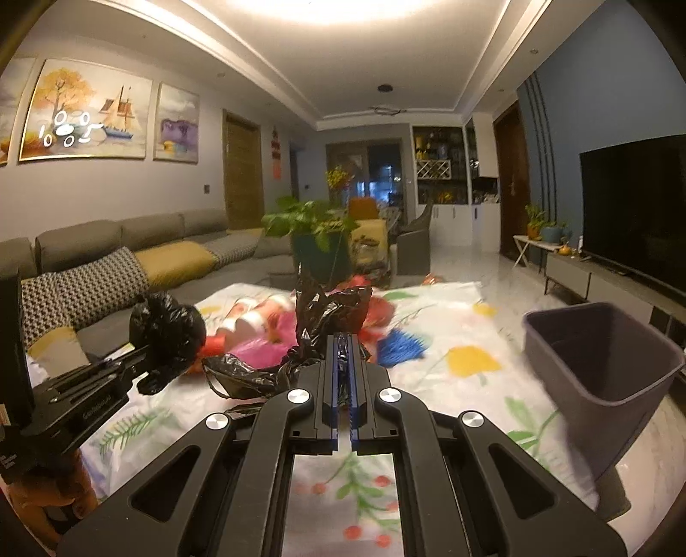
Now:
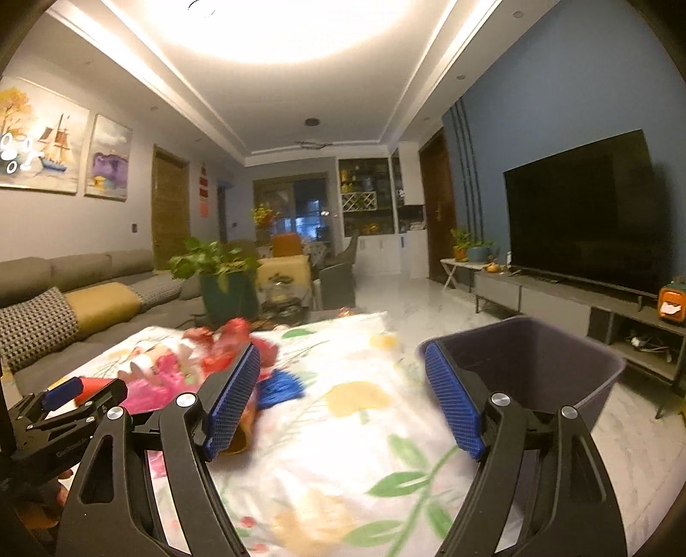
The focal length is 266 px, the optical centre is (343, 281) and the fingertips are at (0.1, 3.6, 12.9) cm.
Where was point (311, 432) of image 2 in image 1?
[440, 391]
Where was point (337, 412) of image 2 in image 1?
[458, 373]
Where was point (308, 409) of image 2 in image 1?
[432, 369]
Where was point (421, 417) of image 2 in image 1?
[528, 383]
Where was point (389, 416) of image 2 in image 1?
[503, 379]
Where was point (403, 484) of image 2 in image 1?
[520, 441]
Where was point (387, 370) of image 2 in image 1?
[494, 338]
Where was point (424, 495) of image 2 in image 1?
[535, 452]
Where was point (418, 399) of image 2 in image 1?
[523, 367]
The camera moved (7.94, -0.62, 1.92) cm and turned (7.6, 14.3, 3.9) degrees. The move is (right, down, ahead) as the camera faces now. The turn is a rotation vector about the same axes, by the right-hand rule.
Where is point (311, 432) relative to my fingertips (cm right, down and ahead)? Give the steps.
Match in image 1: (440, 391)
Lens distortion: too large to triangulate
Depth ≈ 23.4 cm
Right of the camera ≈ -3.1 cm
Down from the camera ≈ 15.1 cm
Offset = (right, down, depth) − fingertips = (-3.1, 15.1, 23.4) − (0.1, 3.6, 12.9) = (-3.2, 11.5, 10.5) cm
If I closed now, would that point be between the fingertips? no
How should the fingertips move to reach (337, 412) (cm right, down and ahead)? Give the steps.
Match in image 1: (458, 373)
Lens distortion: too large to triangulate
Depth ≈ 26.3 cm
Right of the camera ≈ -0.7 cm
Down from the camera ≈ 14.2 cm
Offset = (right, down, depth) − fingertips = (-0.7, 14.2, 26.3) − (0.1, 3.6, 12.9) = (-0.8, 10.6, 13.4) cm
If I closed now, would that point be between the fingertips? no
